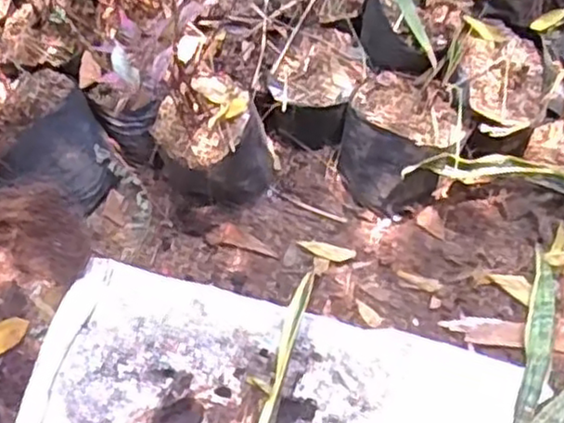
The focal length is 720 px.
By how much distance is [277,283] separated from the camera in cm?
79.3

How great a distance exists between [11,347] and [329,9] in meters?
0.499

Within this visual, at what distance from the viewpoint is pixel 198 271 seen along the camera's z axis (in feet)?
2.602

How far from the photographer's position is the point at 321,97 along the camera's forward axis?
762mm

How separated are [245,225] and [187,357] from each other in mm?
154

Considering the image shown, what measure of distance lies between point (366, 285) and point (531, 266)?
173 mm

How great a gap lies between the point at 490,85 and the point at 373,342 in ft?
0.939

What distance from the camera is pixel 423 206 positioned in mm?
798

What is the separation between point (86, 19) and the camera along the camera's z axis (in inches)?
29.83

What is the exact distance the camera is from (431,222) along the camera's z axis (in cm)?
78.6

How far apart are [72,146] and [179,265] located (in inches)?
6.82

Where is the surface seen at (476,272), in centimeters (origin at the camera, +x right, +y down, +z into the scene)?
(20.6, 6.5, 77.1)

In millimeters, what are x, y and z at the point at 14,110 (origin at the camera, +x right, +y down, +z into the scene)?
(-287, -108, 755)

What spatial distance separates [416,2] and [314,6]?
115 millimetres

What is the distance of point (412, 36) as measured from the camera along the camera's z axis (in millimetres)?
726

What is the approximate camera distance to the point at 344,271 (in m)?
0.786

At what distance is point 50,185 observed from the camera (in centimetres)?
74.6

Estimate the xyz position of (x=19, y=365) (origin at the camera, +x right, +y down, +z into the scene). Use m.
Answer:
(-0.279, 0.164, 0.751)
